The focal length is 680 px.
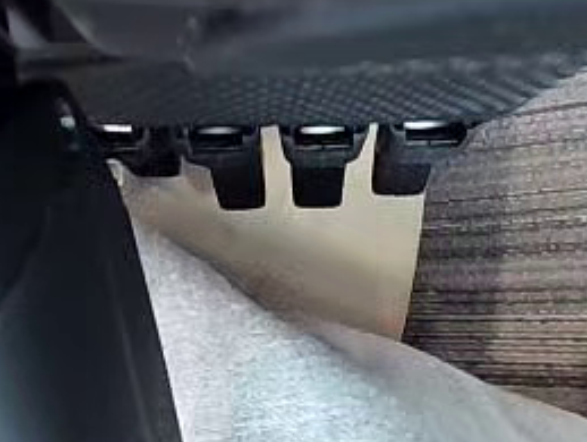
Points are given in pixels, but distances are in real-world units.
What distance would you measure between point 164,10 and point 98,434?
3.5 centimetres

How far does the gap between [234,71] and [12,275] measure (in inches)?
1.15

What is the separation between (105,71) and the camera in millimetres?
72

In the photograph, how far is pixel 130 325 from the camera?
0.067 metres

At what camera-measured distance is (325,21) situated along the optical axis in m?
0.057

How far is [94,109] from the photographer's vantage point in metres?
0.079

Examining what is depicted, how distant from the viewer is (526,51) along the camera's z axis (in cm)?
6.5

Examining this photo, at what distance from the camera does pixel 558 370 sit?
15.97 inches

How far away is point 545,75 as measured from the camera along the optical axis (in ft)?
0.248

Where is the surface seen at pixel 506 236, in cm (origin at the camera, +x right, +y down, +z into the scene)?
(13.5, 1.1, 44.7)

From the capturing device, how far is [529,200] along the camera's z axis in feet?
1.474

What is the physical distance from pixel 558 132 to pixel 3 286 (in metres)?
0.455

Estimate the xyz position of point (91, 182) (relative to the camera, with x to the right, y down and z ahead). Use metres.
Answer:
(-0.018, -0.003, 0.062)

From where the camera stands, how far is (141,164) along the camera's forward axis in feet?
0.365

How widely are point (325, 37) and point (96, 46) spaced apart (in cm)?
2.0

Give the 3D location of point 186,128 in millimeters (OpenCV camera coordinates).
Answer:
(-15, -13, 96)
